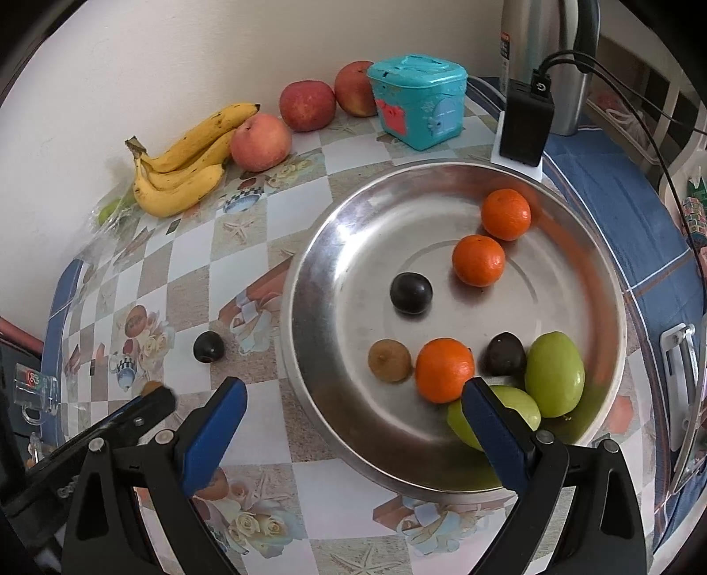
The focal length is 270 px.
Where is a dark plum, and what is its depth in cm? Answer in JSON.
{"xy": [411, 293], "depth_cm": 16.4}
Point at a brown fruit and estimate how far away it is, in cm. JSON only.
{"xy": [390, 361], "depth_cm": 15.2}
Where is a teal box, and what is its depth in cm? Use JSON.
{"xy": [418, 100], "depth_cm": 18.3}
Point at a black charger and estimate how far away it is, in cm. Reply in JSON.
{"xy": [526, 126], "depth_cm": 14.0}
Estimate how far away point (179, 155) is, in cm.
27.6
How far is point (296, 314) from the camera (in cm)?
16.9
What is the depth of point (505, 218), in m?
0.161
